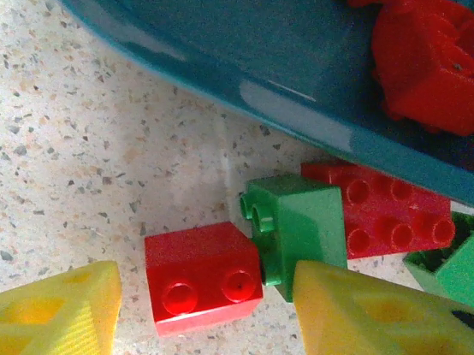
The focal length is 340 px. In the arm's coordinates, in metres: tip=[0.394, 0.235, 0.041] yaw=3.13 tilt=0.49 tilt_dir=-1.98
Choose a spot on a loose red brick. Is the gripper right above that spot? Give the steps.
Loose red brick: at (200, 286)
Going straight down, the gripper lands at: (206, 277)
Gap right in the picture: about -0.002 m
Gap up in the picture: about -0.002 m
Picture right, in the arm's axes = (cos(yaw), sin(yaw)) = (cos(3.13), sin(3.13)) = (-1.000, 0.012)
Picture up, in the arm's axes = (-sin(yaw), cos(yaw)) = (-0.012, -1.000)
Move = gap right * picture right + gap up * picture up = -0.002 * (-1.000, 0.012) + (-0.002) * (-0.012, -1.000) = (0.002, 0.002) m
New position = tip + move = (0.394, 0.235) + (0.002, 0.002) = (0.396, 0.237) m
Length of the move = sqrt(0.002^2 + 0.002^2) = 0.003 m
Lined up (within 0.02 m)? 0.003 < 0.02, so yes
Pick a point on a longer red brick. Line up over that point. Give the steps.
Longer red brick: at (380, 210)
Going straight down, the gripper lands at: (206, 277)
Gap right in the picture: about 0.061 m
Gap up in the picture: about 0.015 m
Picture right, in the arm's axes = (cos(yaw), sin(yaw)) = (cos(3.13), sin(3.13)) = (-1.000, 0.012)
Picture up, in the arm's axes = (-sin(yaw), cos(yaw)) = (-0.012, -1.000)
Move = gap right * picture right + gap up * picture up = 0.061 * (-1.000, 0.012) + 0.015 * (-0.012, -1.000) = (-0.061, -0.014) m
New position = tip + move = (0.394, 0.235) + (-0.061, -0.014) = (0.333, 0.221) m
Length of the move = sqrt((-0.061)^2 + (-0.014)^2) = 0.063 m
Lined up already (within 0.02 m)? 0.063 >= 0.02, so no
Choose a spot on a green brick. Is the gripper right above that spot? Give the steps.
Green brick: at (299, 232)
Going straight down, the gripper lands at: (206, 277)
Gap right in the picture: about 0.026 m
Gap up in the picture: about 0.012 m
Picture right, in the arm's axes = (cos(yaw), sin(yaw)) = (cos(3.13), sin(3.13)) = (-1.000, 0.012)
Picture up, in the arm's axes = (-sin(yaw), cos(yaw)) = (-0.012, -1.000)
Move = gap right * picture right + gap up * picture up = 0.026 * (-1.000, 0.012) + 0.012 * (-0.012, -1.000) = (-0.026, -0.012) m
New position = tip + move = (0.394, 0.235) + (-0.026, -0.012) = (0.368, 0.223) m
Length of the move = sqrt((-0.026)^2 + (-0.012)^2) = 0.029 m
Lined up (within 0.02 m)? 0.029 >= 0.02, so no
